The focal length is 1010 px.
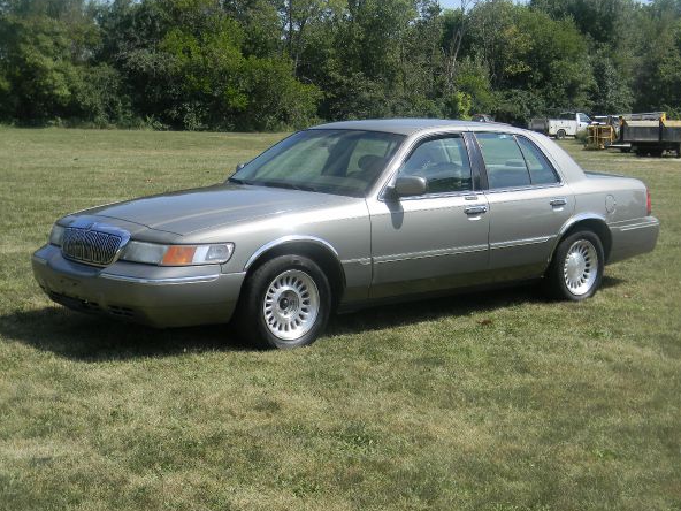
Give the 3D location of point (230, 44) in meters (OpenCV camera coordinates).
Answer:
(-6.65, -12.77, 60.98)

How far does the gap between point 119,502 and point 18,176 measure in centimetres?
1583

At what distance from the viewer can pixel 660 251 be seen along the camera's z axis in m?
11.4

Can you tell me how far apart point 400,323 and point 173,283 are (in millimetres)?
2103

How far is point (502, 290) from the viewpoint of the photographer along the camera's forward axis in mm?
8958

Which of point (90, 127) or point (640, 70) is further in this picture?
point (640, 70)

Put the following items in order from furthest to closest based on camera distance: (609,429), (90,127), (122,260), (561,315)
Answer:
(90,127) > (561,315) > (122,260) > (609,429)

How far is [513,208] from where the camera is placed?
793 centimetres

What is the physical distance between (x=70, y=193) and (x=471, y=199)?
9.80 meters

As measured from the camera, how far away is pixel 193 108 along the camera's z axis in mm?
58349

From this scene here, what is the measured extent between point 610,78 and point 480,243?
225ft

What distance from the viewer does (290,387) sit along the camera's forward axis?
581cm

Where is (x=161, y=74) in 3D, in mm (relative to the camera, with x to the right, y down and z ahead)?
(-10249, -10381, 57776)

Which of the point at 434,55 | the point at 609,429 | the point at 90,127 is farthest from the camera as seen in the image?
the point at 434,55

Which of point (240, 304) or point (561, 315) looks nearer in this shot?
point (240, 304)

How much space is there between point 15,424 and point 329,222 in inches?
102

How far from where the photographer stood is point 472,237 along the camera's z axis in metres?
7.63

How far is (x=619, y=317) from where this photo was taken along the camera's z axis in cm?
794

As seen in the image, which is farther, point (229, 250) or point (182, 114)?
point (182, 114)

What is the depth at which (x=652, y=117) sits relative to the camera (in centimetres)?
3763

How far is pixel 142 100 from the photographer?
5803cm

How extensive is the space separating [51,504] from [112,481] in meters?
0.32

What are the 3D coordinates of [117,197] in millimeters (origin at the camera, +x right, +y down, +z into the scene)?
(-3460, -903, 15669)
